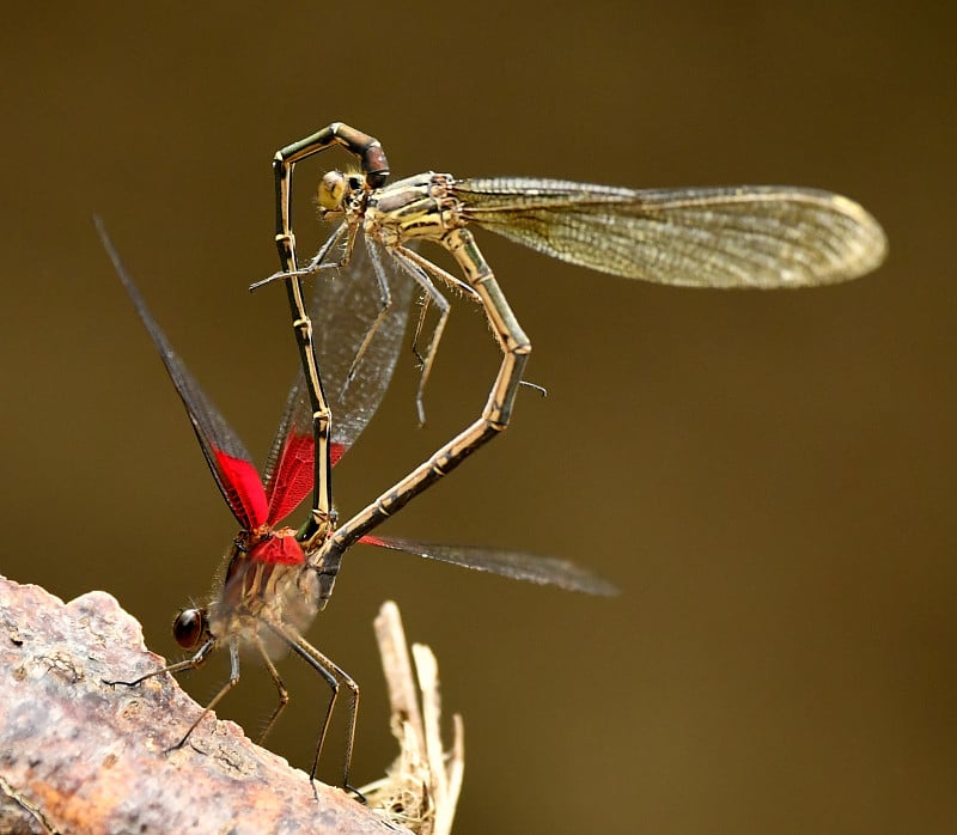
What's the physical length of the dry brown twig at (416,737), in centimeters?
Answer:
around 1.7 centimeters
What is the distance between the camera and the dry brown twig at (416,737), in centimeters?
Answer:
around 12.5 centimeters
